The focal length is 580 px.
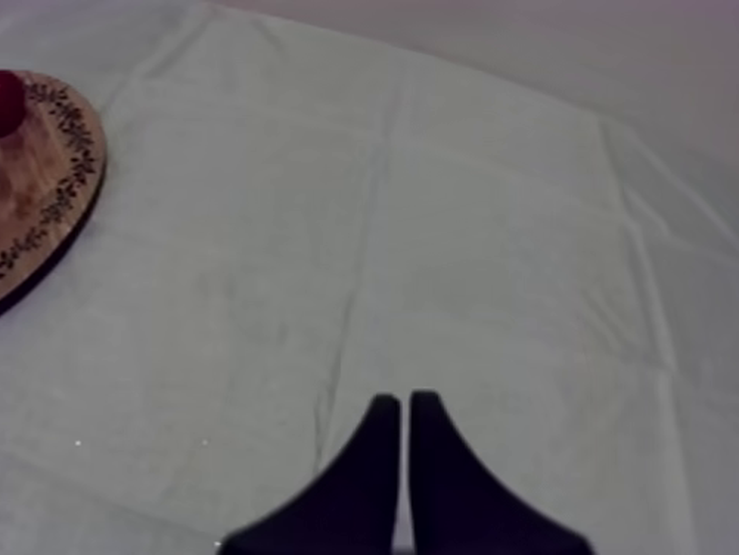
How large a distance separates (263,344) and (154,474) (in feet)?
0.314

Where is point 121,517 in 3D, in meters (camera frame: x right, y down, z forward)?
(-0.116, 0.108, 0.229)

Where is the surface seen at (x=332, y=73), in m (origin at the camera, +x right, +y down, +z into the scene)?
(-0.038, -0.196, 0.529)

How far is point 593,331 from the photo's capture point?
0.361 meters

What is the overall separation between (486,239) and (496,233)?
0.039 ft

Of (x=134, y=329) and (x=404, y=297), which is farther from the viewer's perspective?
(x=404, y=297)

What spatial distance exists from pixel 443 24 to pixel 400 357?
1.339 ft

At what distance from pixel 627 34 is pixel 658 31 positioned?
35 millimetres

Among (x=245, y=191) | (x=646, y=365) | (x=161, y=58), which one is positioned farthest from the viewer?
(x=161, y=58)

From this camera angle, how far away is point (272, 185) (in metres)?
0.405

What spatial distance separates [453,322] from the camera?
34.5 cm

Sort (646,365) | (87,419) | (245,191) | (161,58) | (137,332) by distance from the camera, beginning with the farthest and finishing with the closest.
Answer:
(161,58) → (245,191) → (646,365) → (137,332) → (87,419)

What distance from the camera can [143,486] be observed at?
242mm

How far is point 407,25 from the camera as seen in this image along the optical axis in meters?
0.579

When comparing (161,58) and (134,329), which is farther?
(161,58)

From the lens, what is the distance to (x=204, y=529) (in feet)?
0.763

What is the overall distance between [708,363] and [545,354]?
0.140m

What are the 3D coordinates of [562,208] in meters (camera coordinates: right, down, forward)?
(0.158, -0.057, 0.451)

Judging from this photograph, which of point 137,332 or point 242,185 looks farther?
point 242,185

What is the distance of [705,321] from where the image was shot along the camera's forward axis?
0.392m

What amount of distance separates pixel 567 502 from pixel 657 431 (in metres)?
0.086

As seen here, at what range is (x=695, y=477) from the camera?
0.289 metres

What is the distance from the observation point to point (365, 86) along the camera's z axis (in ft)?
1.710
